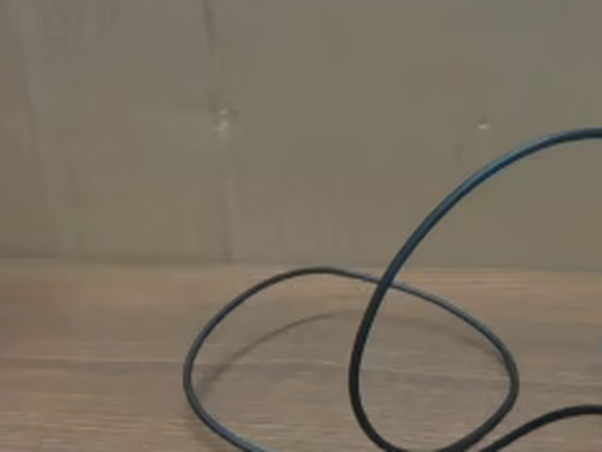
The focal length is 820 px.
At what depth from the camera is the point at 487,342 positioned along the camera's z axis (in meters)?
0.511

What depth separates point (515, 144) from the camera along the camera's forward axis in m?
0.584

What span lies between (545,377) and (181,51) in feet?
1.124

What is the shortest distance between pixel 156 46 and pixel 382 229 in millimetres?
212

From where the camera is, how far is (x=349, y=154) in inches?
24.03

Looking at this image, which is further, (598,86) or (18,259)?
(18,259)

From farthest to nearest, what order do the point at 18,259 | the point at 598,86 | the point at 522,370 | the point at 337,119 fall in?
the point at 18,259
the point at 337,119
the point at 598,86
the point at 522,370

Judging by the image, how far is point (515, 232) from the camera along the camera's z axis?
23.94 inches

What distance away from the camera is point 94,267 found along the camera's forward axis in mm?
667

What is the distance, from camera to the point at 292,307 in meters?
0.575

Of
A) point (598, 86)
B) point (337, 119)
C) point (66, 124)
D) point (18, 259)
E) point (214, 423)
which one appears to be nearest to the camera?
point (214, 423)

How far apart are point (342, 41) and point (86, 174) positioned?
0.227 meters

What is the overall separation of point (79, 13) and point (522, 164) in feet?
1.108

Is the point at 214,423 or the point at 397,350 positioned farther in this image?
the point at 397,350

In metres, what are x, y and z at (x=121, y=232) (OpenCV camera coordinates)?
(-0.142, 0.006, 0.668)

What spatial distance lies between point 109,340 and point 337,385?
167 mm

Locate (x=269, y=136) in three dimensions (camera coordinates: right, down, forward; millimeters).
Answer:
(-22, -65, 616)

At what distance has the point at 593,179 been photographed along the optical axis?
0.583 metres

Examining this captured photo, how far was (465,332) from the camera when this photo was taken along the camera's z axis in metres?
0.527

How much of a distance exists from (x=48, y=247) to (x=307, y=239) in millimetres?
216

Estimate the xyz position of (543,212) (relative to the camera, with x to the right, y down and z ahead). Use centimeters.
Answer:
(18.1, -1.0, 59.9)

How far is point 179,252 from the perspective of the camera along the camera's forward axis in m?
0.665

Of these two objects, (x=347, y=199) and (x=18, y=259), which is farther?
(x=18, y=259)
